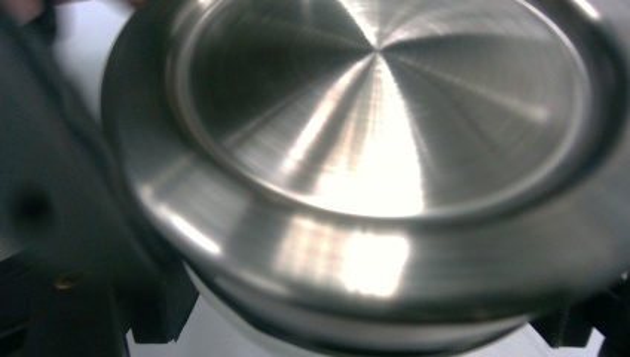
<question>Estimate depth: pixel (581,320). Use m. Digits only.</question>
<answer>0.070</answer>
